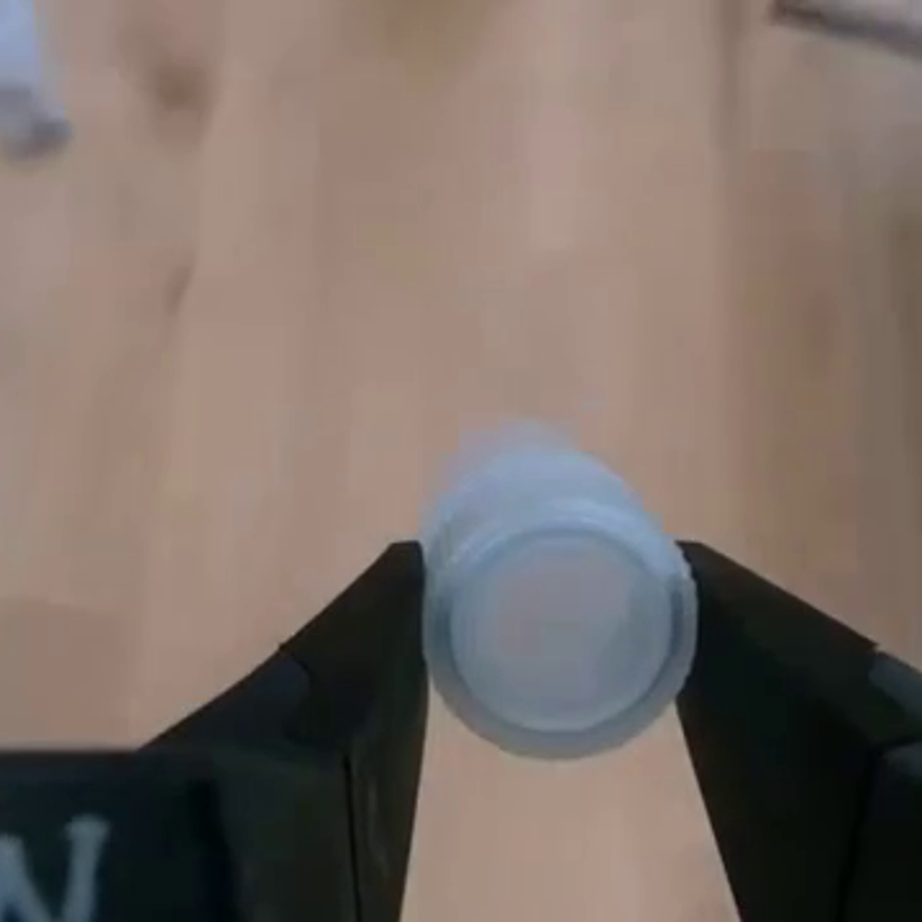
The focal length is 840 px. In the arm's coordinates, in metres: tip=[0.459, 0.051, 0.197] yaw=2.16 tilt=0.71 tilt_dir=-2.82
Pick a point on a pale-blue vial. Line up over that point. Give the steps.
Pale-blue vial: pixel (554, 603)
Going straight down, the gripper lands at: (536, 602)
Offset right in the picture ≈ -0.003 m
Offset up in the picture ≈ -0.003 m
Picture right, in the arm's axes = (cos(yaw), sin(yaw)) = (cos(2.16), sin(2.16)) = (-0.556, 0.831)
Picture up, in the arm's axes = (-sin(yaw), cos(yaw)) = (-0.831, -0.556)
Move = offset right × picture right + offset up × picture up = -0.003 × (-0.556, 0.831) + (-0.003) × (-0.831, -0.556) = (0.004, -0.001) m
Goal = tip + move = (0.459, 0.051) + (0.004, -0.001) = (0.463, 0.050) m
Distance to move = √(0.004² + (-0.001)²) = 0.004 m
Lined up already (within 0.02 m)? 0.004 < 0.02, so yes
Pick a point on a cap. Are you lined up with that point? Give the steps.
Cap: pixel (439, 615)
Going straight down, the gripper lands at: (536, 602)
Offset right in the picture ≈ -0.015 m
Offset up in the picture ≈ -0.004 m
Picture right, in the arm's axes = (cos(yaw), sin(yaw)) = (cos(2.16), sin(2.16)) = (-0.556, 0.831)
Picture up, in the arm's axes = (-sin(yaw), cos(yaw)) = (-0.831, -0.556)
Move = offset right × picture right + offset up × picture up = -0.015 × (-0.556, 0.831) + (-0.004) × (-0.831, -0.556) = (0.012, -0.010) m
Goal = tip + move = (0.459, 0.051) + (0.012, -0.010) = (0.471, 0.041) m
Distance to move = √(0.012² + (-0.010)²) = 0.016 m
Lined up (within 0.02 m)? 0.016 < 0.02, so yes
